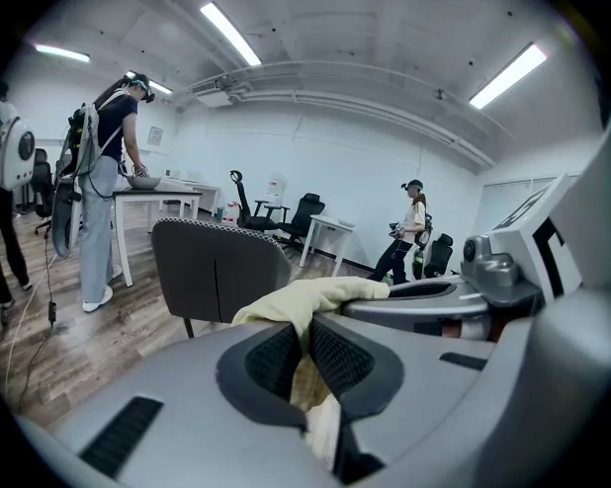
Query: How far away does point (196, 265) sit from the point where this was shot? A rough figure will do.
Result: 0.30 metres
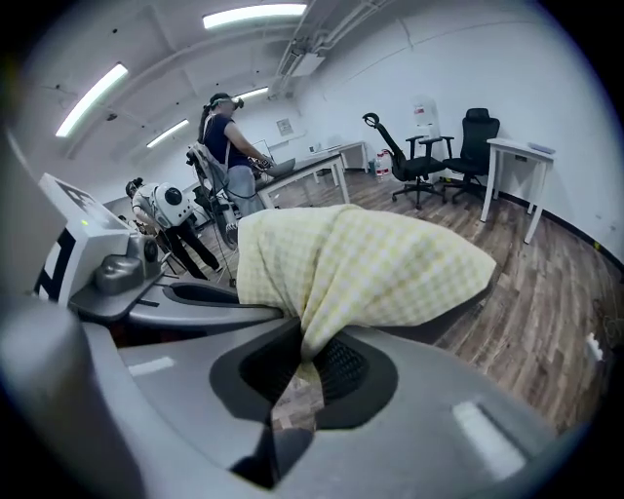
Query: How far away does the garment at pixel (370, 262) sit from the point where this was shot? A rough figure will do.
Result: 0.08 metres
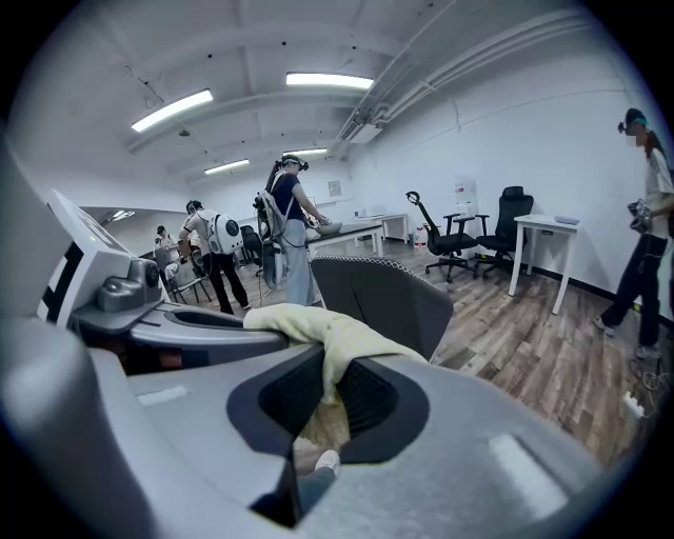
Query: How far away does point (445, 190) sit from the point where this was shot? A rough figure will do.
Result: 2.21 metres
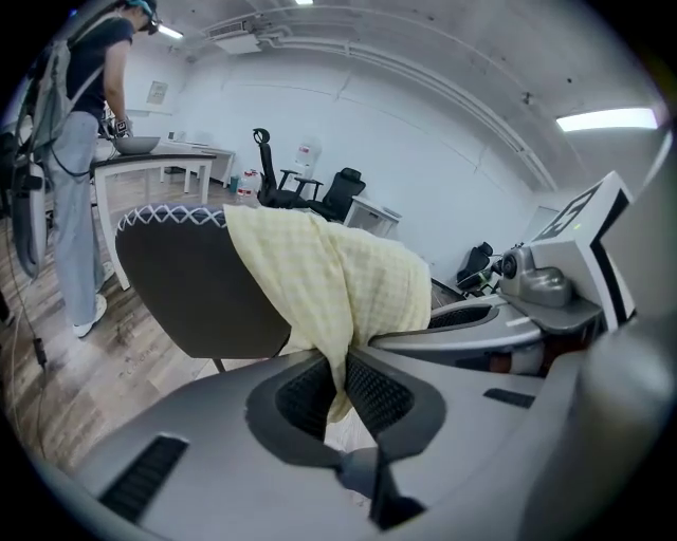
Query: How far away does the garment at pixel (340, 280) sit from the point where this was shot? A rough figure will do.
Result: 0.10 metres
